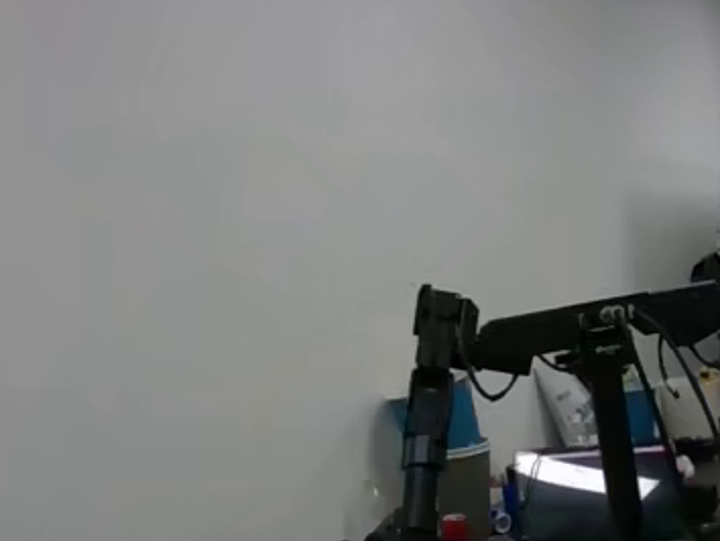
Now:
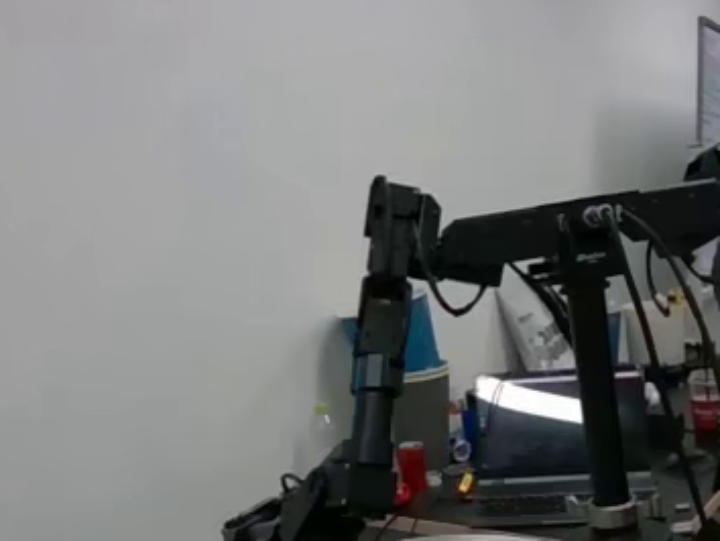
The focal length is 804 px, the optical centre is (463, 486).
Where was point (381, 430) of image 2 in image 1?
[427, 500]
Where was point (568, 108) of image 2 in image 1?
[600, 201]
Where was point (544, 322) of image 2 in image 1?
[581, 399]
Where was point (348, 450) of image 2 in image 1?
[399, 517]
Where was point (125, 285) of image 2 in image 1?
[195, 374]
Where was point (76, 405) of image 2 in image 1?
[150, 482]
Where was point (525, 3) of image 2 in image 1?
[558, 108]
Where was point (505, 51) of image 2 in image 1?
[540, 152]
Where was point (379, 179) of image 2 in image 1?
[425, 287]
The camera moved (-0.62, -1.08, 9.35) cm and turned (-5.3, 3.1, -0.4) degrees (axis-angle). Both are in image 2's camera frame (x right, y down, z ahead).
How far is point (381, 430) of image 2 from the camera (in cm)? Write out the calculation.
Same point in image 1: (427, 500)
Lens distortion: small
Corrected for the turn = (427, 500) rotated by (5.3, -3.1, 0.4) degrees = (383, 425)
Shift in y = 425 - 430 = -5 px, too small to triangulate
Depth by eye ~ 60.9 cm
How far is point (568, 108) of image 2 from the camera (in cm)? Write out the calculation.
Same point in image 1: (600, 201)
Lens distortion: small
Corrected for the turn = (600, 201) rotated by (5.3, -3.1, 0.4) degrees = (562, 118)
Shift in y = 118 - 108 = 10 px
Pixels from centre = 118 - 486 = -368 px
Depth = (focal length * move down - pixels from centre * move ahead) / shift = (804 * (-1.08) - (-368) * 9.35) / 10 = (-868.32 - (-3440.8)) / 10 = 2572.48 / 10 = 257.2 cm
